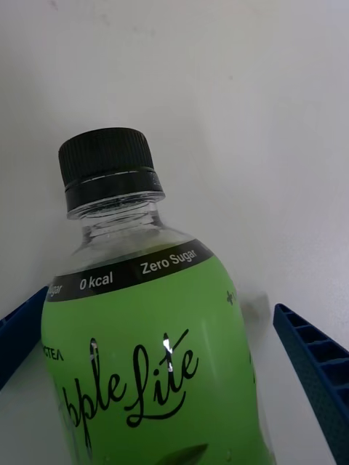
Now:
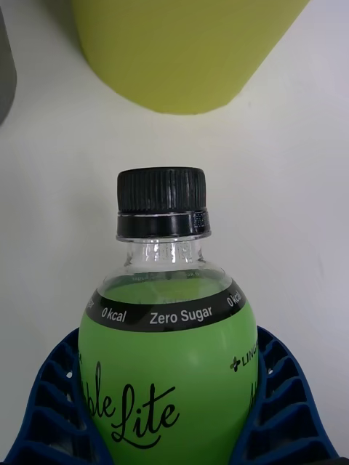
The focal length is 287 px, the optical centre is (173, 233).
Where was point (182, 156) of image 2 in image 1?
[215, 44]
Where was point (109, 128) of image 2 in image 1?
out of view
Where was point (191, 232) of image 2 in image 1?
moved
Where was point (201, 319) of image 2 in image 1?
moved
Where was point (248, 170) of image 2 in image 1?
[305, 88]
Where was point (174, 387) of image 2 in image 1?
moved
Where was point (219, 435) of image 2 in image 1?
moved
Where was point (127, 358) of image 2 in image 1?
moved
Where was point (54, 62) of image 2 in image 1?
out of view
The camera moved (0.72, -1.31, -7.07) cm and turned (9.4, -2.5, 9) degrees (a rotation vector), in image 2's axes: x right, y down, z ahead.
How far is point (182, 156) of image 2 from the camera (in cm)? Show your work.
Same point in image 1: (215, 44)
Lens distortion: small
Corrected for the turn = (215, 44) rotated by (-9.4, 2.5, -9) degrees = (199, 100)
Disparity in y = 100 − 156 = -56 px
Pixels from centre = 100 − 233 = -133 px
Depth = (focal length × move down − pixels from centre × move ahead) ÷ disparity = (287 × (-1.31) − (-133) × (-7.07)) ÷ (-56) = (-375.97 − 940.31) ÷ (-56) = -1316.28 ÷ (-56) = 23.5 cm
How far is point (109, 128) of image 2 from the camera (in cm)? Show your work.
Same point in image 1: out of view, so can't triangulate
Estimated depth ≈ 22.3 cm
